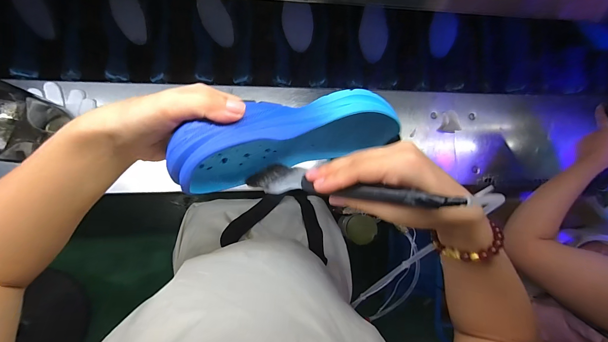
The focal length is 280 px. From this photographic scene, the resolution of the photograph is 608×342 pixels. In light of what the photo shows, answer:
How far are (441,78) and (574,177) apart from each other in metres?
0.388

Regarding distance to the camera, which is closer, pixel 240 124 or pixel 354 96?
pixel 240 124

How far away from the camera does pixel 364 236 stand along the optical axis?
68.8 centimetres

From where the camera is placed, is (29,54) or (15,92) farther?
(29,54)

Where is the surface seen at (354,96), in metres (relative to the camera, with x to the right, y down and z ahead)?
(0.047, -0.069, 0.260)

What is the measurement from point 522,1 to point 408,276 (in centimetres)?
65.7

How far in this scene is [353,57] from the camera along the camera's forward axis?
731 mm

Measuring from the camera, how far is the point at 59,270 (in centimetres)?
97.4

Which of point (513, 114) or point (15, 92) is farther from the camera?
point (513, 114)

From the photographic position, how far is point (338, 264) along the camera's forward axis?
1.616 ft

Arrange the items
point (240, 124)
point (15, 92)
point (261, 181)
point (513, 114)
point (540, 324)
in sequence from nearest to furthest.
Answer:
point (240, 124), point (261, 181), point (15, 92), point (540, 324), point (513, 114)

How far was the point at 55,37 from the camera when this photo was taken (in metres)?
0.636

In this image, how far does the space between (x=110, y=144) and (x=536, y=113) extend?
97.7 cm

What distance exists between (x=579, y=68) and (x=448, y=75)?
39.8 centimetres

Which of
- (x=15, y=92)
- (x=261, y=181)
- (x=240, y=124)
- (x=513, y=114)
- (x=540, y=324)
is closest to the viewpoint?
(x=240, y=124)

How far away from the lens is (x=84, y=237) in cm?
101.8

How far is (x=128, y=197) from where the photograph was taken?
1107 millimetres

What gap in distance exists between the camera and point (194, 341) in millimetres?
167

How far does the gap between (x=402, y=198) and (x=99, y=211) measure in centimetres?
118.9

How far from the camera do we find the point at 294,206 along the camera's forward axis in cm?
59.6

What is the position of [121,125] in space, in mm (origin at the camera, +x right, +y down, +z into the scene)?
(-128, -32, 195)

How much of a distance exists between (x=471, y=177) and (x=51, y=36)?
1.066 meters

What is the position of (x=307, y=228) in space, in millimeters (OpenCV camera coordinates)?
(6, 104, 508)
